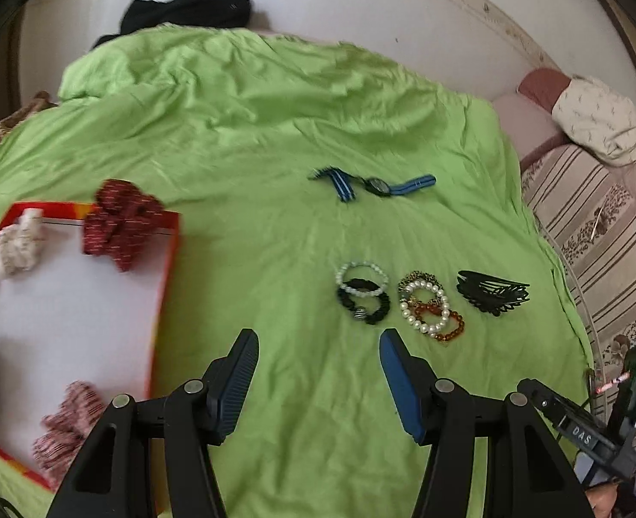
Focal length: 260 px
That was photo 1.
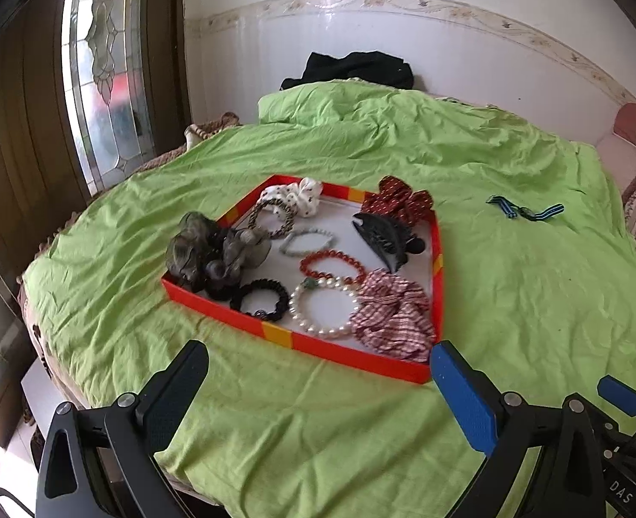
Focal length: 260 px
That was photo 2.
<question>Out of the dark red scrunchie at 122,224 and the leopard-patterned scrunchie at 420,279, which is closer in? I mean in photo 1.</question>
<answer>It looks like the dark red scrunchie is nearer.</answer>
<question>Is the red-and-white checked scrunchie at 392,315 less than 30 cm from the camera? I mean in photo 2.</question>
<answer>yes</answer>
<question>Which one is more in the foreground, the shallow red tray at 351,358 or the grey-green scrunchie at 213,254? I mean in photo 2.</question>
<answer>The shallow red tray.</answer>
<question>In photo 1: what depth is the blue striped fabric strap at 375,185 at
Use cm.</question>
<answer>I'd say 40.6 cm.</answer>
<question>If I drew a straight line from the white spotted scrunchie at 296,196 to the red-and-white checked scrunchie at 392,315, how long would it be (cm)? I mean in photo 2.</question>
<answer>I'd say 21.7 cm.</answer>
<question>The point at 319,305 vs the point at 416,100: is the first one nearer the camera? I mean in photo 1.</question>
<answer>yes</answer>
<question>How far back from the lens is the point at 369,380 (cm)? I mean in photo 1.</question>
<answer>Around 20.8 cm.</answer>
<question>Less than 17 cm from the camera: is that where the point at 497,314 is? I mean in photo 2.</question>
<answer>no</answer>
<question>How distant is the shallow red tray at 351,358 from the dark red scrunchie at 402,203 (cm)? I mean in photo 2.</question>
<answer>My estimate is 22.9 cm.</answer>
